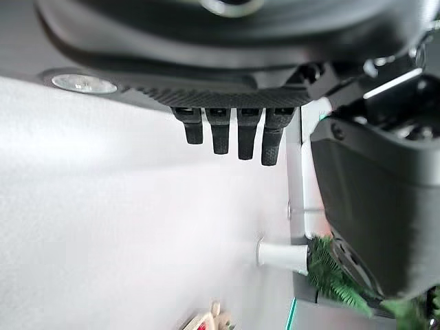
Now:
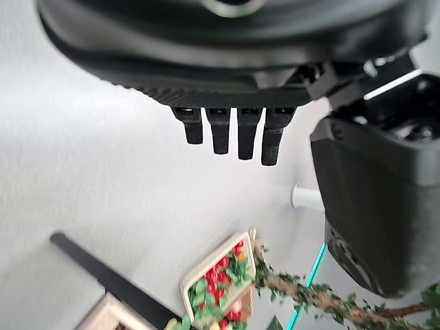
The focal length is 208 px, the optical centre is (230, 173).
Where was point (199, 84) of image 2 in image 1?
on the gripper
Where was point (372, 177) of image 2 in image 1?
on the gripper
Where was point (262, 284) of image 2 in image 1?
out of view
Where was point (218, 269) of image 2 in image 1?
out of view
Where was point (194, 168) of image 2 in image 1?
[151, 247]
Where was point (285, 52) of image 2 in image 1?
on the gripper
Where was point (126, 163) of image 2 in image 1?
[68, 259]
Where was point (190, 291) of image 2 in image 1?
out of view
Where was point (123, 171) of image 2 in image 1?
[64, 269]
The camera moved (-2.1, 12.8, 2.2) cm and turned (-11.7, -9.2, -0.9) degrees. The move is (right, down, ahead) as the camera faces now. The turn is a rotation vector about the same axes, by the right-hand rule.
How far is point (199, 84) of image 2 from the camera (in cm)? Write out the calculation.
Same point in image 1: it moves with the camera, so can't triangulate
Depth by eye ≈ 6.4 cm
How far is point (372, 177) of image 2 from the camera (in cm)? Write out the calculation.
Same point in image 1: it moves with the camera, so can't triangulate
Depth by eye ≈ 6.5 cm
